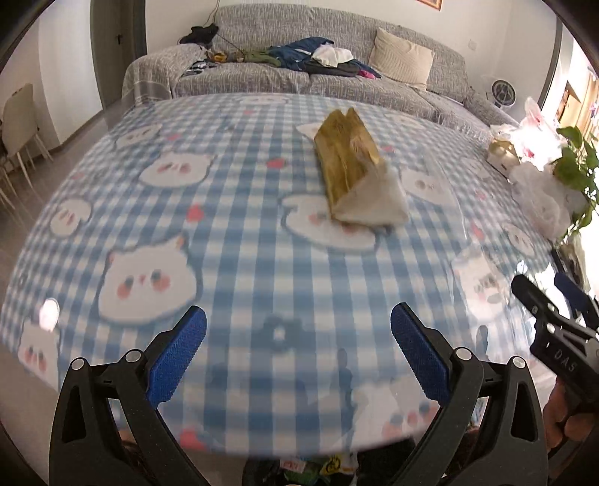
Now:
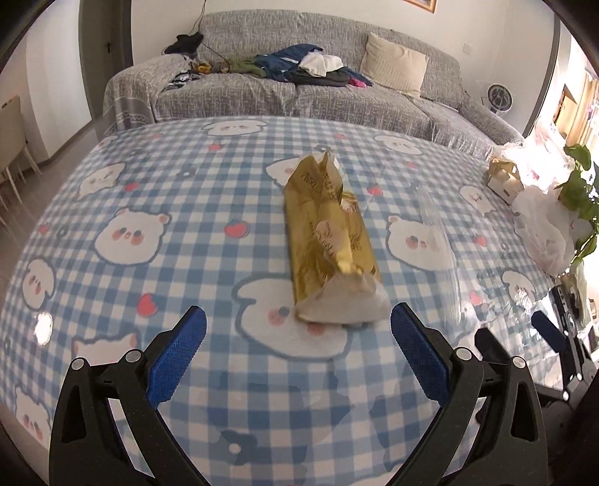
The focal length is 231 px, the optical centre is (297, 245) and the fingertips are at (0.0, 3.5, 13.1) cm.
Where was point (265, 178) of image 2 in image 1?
[296, 133]
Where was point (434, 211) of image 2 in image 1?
[438, 168]
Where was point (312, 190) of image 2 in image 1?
[339, 134]
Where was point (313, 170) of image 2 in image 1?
[341, 119]
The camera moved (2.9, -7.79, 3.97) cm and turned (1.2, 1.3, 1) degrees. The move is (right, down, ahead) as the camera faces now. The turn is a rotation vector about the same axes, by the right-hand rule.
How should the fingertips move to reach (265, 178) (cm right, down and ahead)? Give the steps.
Match in image 1: (296, 133)
Lens distortion: too large to triangulate
Depth by eye ≈ 28.6 cm
Right of the camera ≈ -4.0 cm
Down from the camera ≈ -8.6 cm
From the fingertips = (right, down, depth) − fingertips = (-4.0, -8.6, 28.6) − (0.0, 3.5, 13.1) = (-4.0, -12.1, 15.5) cm
Is that point where the fingertips would close? no
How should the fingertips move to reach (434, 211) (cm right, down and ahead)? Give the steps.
Match in image 1: (438, 168)
Lens distortion: too large to triangulate
Depth by eye ≈ 29.0 cm
Right of the camera ≈ 19.8 cm
Down from the camera ≈ -5.0 cm
From the fingertips = (right, down, depth) − fingertips = (19.8, -5.0, 29.0) − (0.0, 3.5, 13.1) = (19.8, -8.5, 15.9) cm
Is that point where the fingertips would close? no
